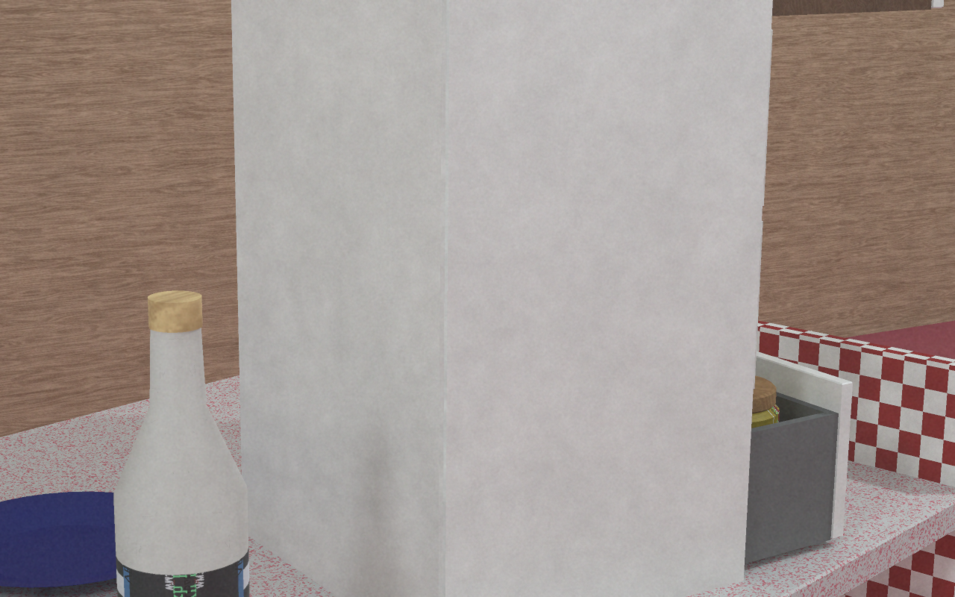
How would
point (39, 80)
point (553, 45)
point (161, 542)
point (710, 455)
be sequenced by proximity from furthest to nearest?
point (39, 80) > point (710, 455) > point (553, 45) > point (161, 542)

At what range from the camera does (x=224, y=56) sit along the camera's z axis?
3921 millimetres

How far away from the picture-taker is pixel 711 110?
1.22m

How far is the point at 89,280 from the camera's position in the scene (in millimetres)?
3868

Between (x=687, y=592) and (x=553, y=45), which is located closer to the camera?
(x=553, y=45)

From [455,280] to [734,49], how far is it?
0.912 feet

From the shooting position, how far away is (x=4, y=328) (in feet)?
12.44

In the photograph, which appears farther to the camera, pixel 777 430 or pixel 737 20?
pixel 777 430

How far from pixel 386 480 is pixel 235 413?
0.57 m

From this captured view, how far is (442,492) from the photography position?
116.0 cm

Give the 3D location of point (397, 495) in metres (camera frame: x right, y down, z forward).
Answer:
(-0.057, 0.139, 1.206)

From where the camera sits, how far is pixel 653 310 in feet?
4.04

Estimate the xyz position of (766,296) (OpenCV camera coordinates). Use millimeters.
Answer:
(830, -5, 4898)

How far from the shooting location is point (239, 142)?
1.34 m

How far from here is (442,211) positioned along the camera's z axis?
1.11 metres

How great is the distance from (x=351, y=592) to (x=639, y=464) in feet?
0.78

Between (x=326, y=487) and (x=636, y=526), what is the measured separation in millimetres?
235
